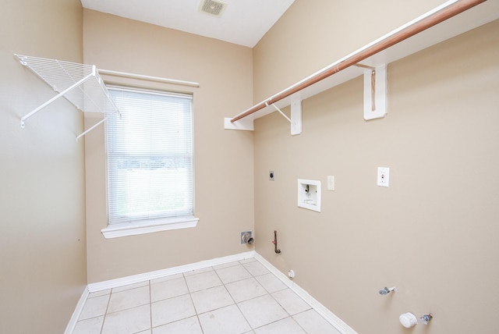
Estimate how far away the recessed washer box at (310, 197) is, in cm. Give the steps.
Edges: (309, 179), (309, 209)
True size ~ 26.5 cm
Apparent size = 209 - 179 = 30 px
Focal length ~ 210 px
Depth = focal length * true size / apparent size = 210 * 26.5 / 30 = 185.5 cm
